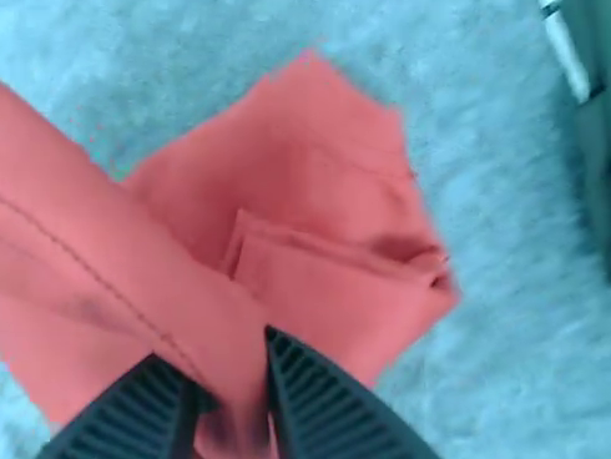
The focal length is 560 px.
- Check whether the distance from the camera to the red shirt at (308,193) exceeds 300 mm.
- Nope
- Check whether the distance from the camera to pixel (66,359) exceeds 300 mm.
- Nope
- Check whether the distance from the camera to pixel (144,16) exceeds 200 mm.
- Yep
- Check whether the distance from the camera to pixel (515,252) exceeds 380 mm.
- Nope
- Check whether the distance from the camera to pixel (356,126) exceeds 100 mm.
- Yep
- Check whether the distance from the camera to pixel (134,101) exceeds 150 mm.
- Yep
